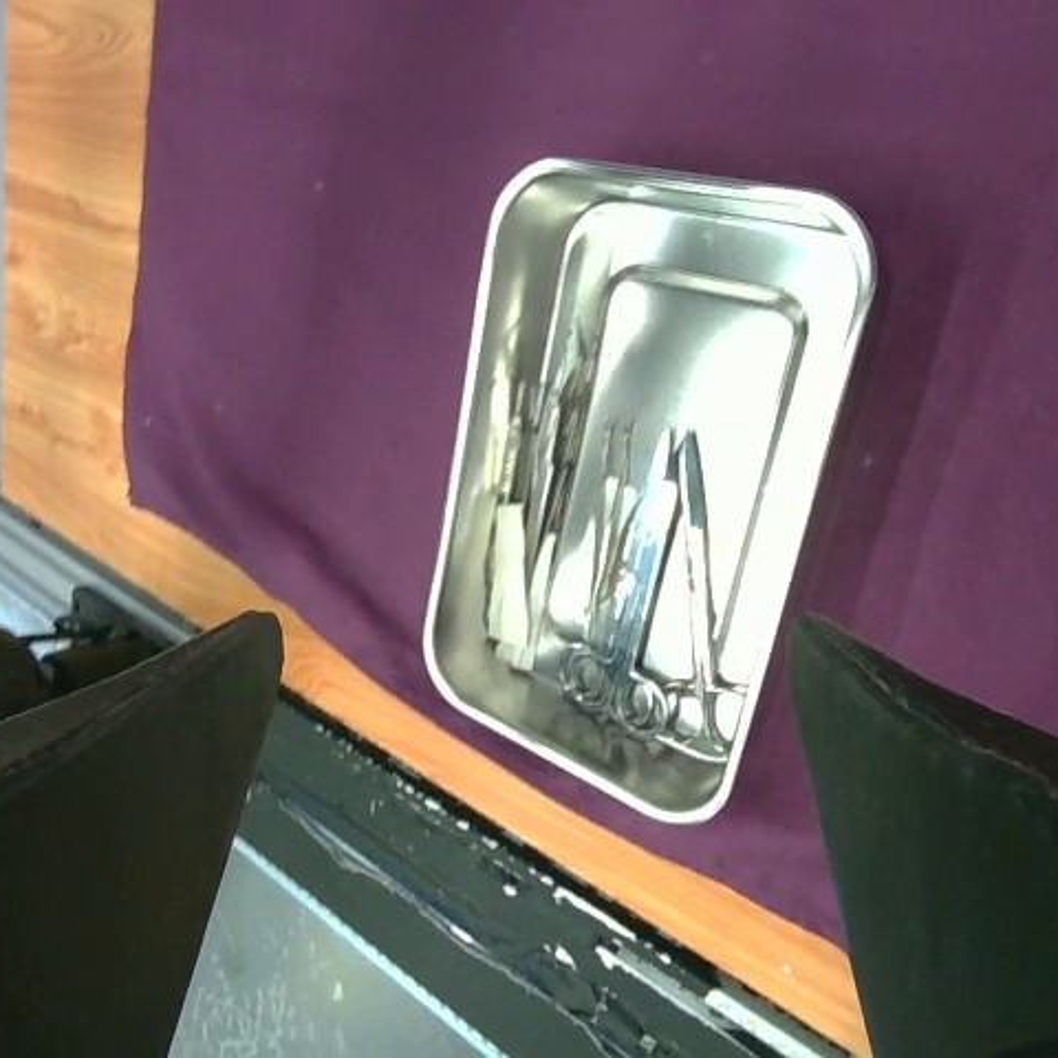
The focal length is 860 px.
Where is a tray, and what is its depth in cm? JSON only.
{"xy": [668, 318], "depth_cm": 35.8}
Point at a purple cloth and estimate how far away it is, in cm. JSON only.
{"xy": [1054, 170], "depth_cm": 27.4}
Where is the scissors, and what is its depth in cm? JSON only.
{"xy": [600, 673], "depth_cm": 39.8}
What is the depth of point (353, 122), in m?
0.444
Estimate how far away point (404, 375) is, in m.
0.447
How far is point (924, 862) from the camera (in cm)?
9.4
